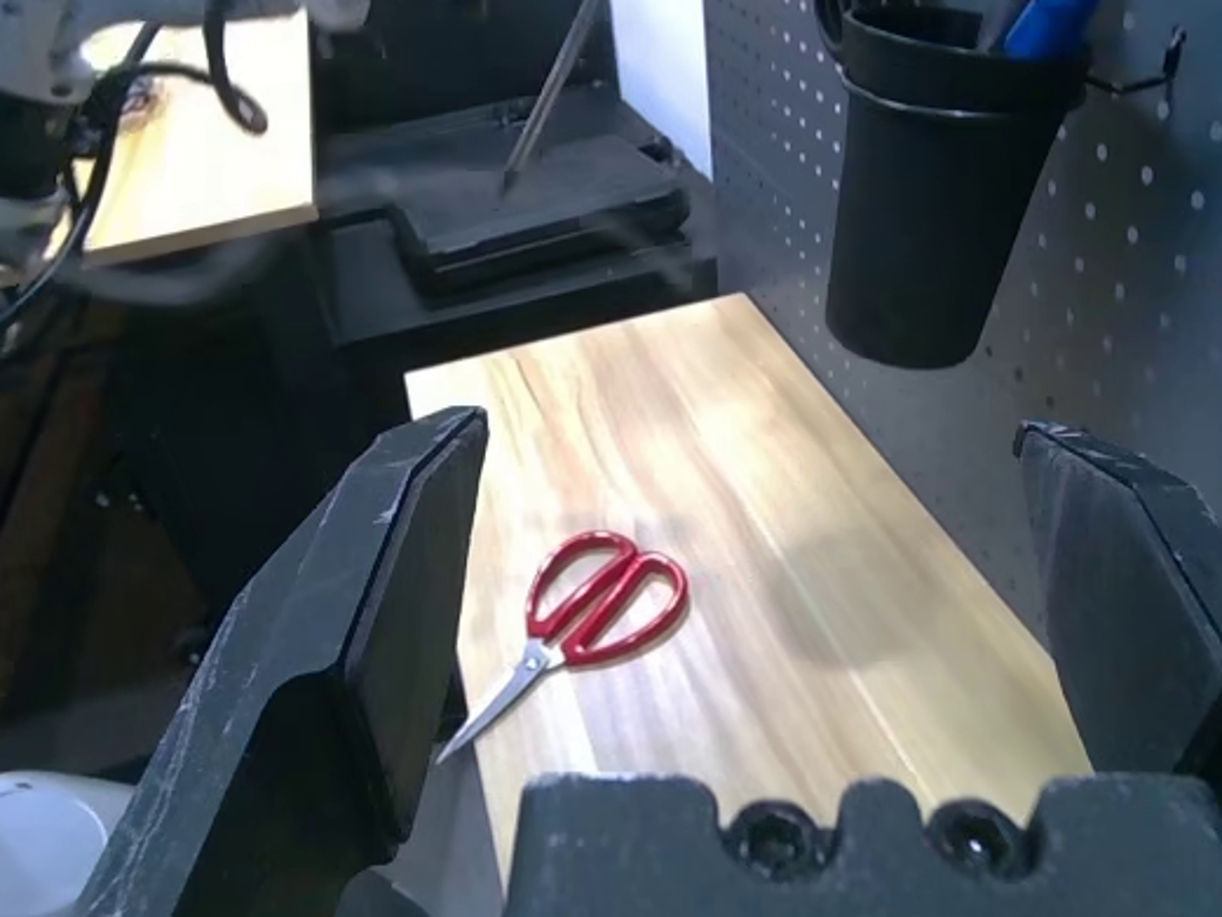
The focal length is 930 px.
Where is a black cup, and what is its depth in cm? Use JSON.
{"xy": [955, 125], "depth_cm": 28.4}
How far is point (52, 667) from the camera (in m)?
1.294
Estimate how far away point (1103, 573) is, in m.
0.101
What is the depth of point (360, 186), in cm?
132.4
